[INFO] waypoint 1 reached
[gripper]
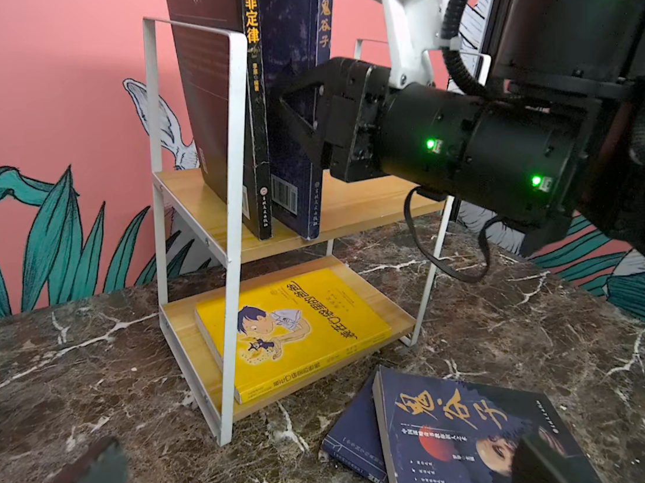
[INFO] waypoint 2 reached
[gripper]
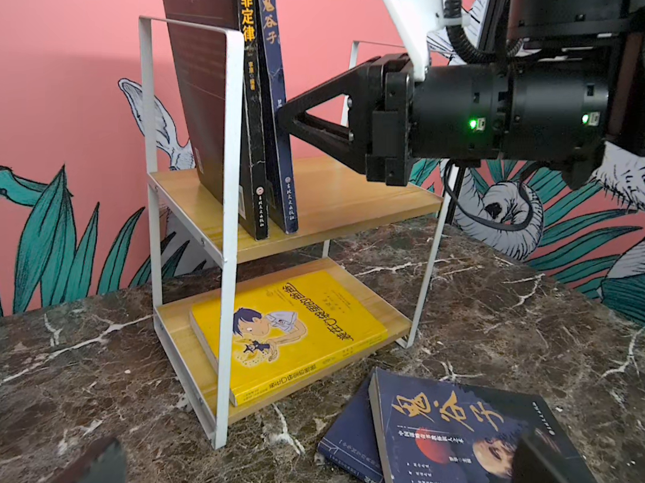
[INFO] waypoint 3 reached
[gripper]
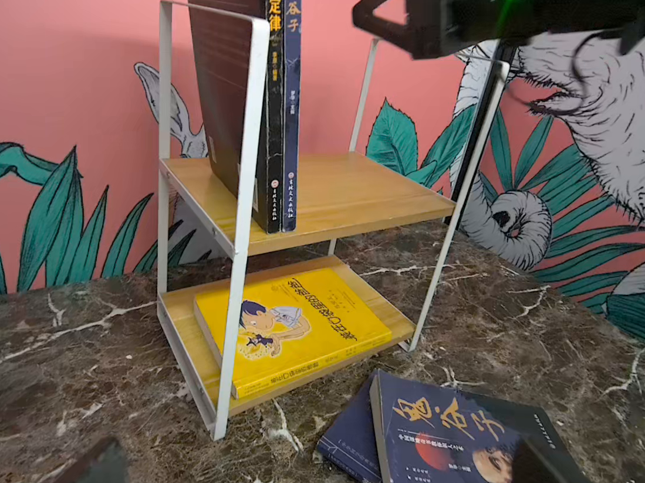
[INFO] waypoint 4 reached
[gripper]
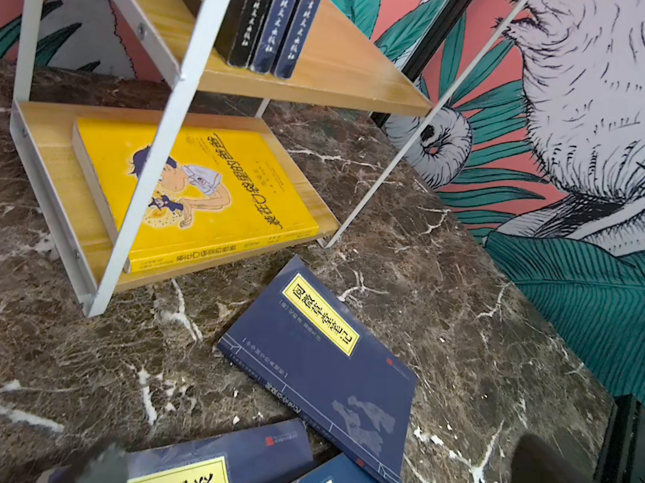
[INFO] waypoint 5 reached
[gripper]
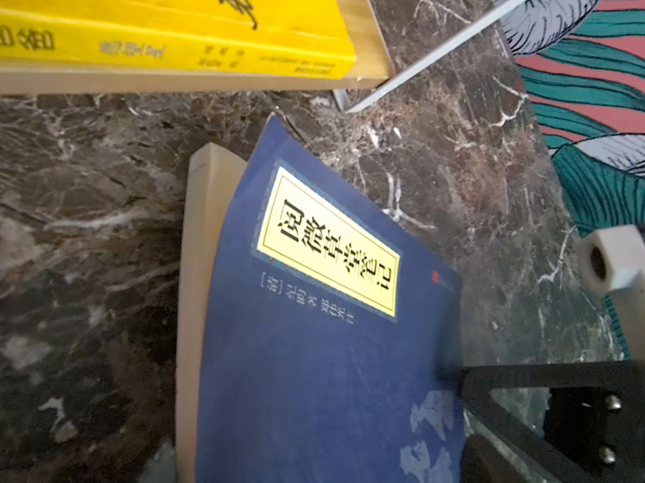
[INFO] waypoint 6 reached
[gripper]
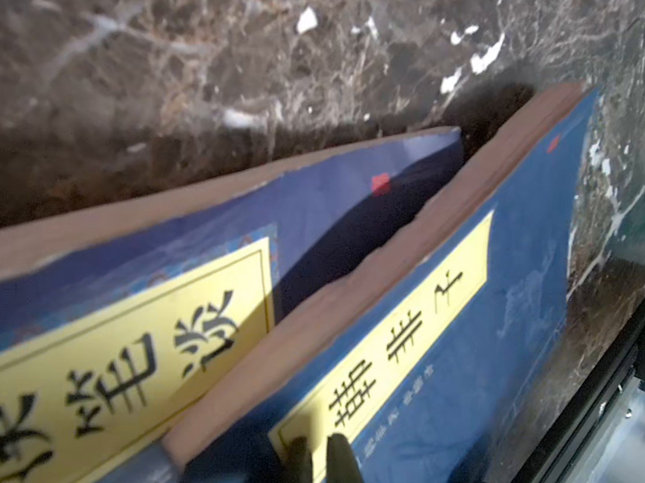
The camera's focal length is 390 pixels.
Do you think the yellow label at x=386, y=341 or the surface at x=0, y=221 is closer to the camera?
The surface at x=0, y=221.
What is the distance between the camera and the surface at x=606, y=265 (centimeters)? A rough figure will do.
About 28 centimetres from the camera.
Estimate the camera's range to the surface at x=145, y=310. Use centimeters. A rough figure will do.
Maybe 6 centimetres.
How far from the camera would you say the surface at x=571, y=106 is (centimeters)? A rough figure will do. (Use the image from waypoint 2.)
About 22 centimetres from the camera.
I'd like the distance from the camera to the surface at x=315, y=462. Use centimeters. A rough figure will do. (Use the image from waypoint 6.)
I'd estimate 10 centimetres.
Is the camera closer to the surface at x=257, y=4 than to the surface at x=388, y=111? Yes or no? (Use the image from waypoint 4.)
Yes.
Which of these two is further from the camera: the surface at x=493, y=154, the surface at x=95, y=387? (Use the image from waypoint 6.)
The surface at x=493, y=154 is the farther one.
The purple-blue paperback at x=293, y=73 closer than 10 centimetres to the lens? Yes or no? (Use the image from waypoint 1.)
No.
